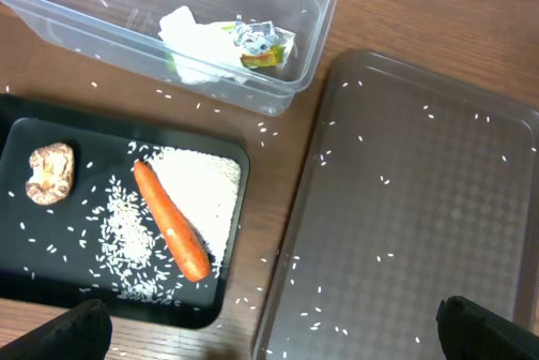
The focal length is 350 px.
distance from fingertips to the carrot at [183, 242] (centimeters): 26.8
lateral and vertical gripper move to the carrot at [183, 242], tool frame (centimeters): left: 9.1, down: 12.5
